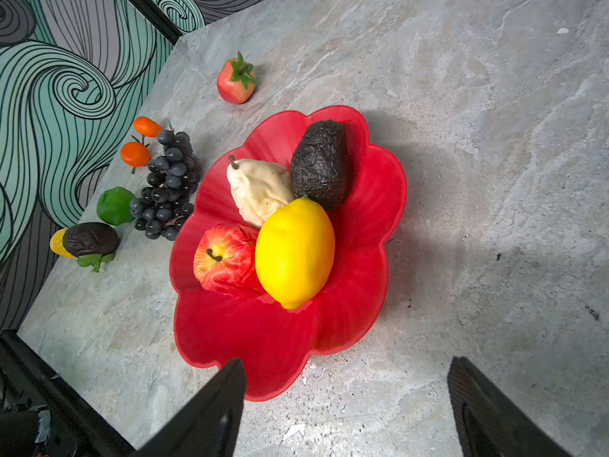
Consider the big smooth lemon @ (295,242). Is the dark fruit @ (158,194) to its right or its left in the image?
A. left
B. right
A.

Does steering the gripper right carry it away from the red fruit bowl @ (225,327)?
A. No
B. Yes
B.

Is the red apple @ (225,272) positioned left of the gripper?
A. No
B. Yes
B.

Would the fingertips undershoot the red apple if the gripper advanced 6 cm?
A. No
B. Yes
B.

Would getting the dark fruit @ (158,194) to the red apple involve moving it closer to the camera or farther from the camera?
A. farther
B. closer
B.

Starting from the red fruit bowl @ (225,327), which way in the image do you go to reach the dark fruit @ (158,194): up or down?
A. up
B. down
A.

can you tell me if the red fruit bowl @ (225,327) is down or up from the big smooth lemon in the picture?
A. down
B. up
A.

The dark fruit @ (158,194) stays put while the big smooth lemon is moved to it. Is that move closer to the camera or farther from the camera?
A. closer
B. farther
B.

